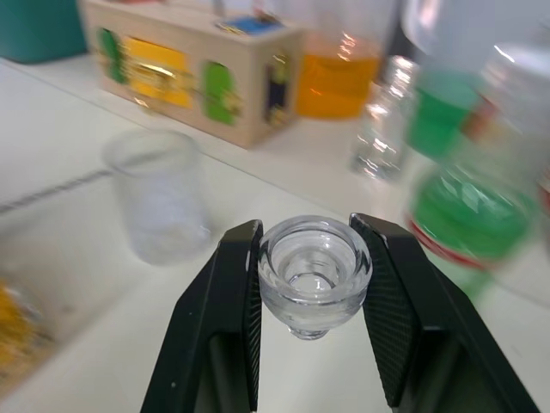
Which is at a greater distance from the camera, the surface at column 355, row 21 or the surface at column 466, row 276? Reply in plain English.
Looking at the surface at column 355, row 21 and the surface at column 466, row 276, the one further back is the surface at column 355, row 21.
Please tell me the depth of the surface at column 95, row 51 as seen from the camera. Roughly is fine. Reply in plain English.
Seen from the camera, the surface at column 95, row 51 lies at a depth of 51 centimetres.
How far is it from the surface at column 174, row 256 over to the surface at column 95, row 51? Roughly is fine. Reply in plain English.
The Euclidean distance from the surface at column 174, row 256 to the surface at column 95, row 51 measures 40 centimetres.
what is the distance from camera to the surface at column 174, row 256 minus the distance to the surface at column 302, row 333
Roughly is fine. Reply in plain English.
From the camera, the surface at column 174, row 256 is more distant than the surface at column 302, row 333 by 20 centimetres.
how far away is the surface at column 258, row 222 from the camera in this shot
Roughly is fine. Reply in plain English.
The estimated depth of the surface at column 258, row 222 from the camera is 9 centimetres.
how far is the surface at column 466, row 276 from the surface at column 377, row 327 in real life
Roughly is fine. Reply in plain English.
The surface at column 377, row 327 and the surface at column 466, row 276 sit about 14 centimetres from each other.
Distance of the surface at column 377, row 327 from the lens? Roughly is fine. Reply in plain English.
Measured from the camera, the surface at column 377, row 327 is 8 centimetres away.
Estimate how far the surface at column 302, row 333 lies from the surface at column 355, row 21 in the physical scene. Roughly is fine. Reply in plain English.
The distance from the surface at column 355, row 21 to the surface at column 302, row 333 is 45 centimetres.
